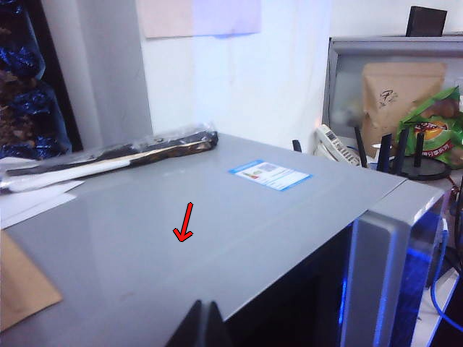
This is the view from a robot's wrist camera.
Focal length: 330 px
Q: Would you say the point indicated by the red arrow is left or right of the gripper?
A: Left
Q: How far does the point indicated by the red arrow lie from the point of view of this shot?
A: 0.201 meters
